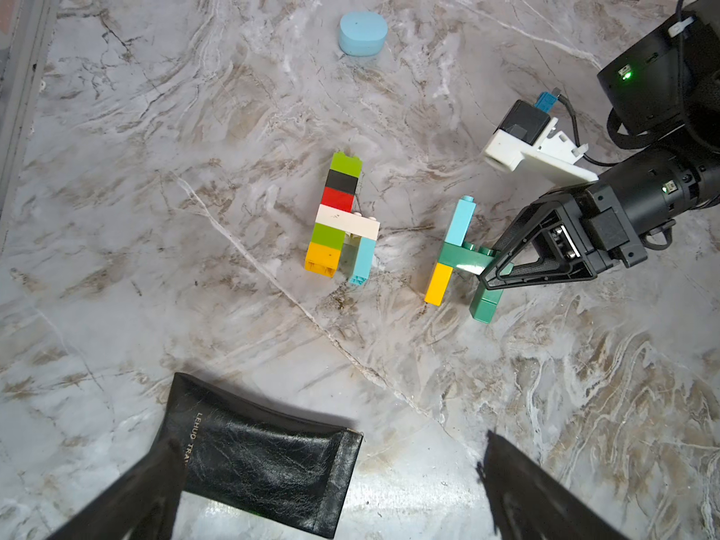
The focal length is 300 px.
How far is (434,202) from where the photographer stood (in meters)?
0.377

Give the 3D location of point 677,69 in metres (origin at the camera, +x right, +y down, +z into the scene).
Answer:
(0.217, -0.129, 0.236)

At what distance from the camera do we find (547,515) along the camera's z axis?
68 mm

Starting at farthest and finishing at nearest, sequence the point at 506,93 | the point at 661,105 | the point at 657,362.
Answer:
the point at 506,93, the point at 657,362, the point at 661,105

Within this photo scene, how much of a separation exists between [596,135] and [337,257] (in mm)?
413

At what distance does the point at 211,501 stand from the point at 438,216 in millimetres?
360

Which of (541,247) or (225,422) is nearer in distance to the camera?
(225,422)

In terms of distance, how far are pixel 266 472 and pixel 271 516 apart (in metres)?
0.036

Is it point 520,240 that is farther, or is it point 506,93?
point 506,93

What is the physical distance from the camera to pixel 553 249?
0.878ft

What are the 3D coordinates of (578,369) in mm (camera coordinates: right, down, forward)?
(246, 106, 364)

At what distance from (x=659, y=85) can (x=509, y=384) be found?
0.265 meters

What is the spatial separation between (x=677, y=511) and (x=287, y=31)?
68.4 cm

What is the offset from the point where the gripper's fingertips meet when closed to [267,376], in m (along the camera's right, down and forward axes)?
(-0.084, 0.045, 0.196)

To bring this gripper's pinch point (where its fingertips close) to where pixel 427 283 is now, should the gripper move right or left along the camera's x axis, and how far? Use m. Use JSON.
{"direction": "right", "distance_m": 0.078}

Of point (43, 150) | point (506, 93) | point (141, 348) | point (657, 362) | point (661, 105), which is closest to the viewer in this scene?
point (661, 105)

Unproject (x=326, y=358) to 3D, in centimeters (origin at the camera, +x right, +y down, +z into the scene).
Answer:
(-3.6, 8.6, 30.5)

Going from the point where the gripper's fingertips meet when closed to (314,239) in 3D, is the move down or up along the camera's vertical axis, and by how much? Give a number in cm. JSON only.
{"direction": "up", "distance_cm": 8.1}

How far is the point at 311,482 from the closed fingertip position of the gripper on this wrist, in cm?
21.2

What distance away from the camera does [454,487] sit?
0.994ft

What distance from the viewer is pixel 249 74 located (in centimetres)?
36.5

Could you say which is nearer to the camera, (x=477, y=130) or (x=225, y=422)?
(x=225, y=422)

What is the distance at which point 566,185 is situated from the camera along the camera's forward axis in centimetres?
28.6

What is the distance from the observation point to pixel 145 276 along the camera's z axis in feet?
0.937

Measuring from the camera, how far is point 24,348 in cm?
24.8

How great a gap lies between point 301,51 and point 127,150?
0.238 m

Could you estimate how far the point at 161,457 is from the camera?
7.9 centimetres
